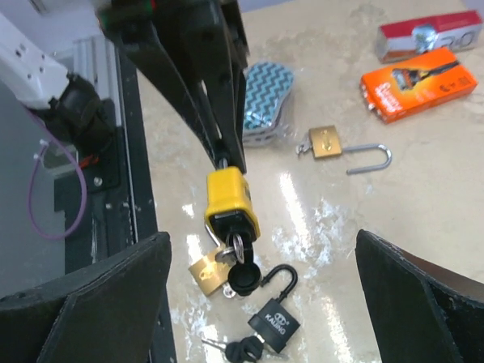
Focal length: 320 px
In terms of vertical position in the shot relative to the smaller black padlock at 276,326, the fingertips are further up.
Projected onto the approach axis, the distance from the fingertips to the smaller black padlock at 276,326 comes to 6 centimetres.
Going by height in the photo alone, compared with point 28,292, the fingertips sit higher.
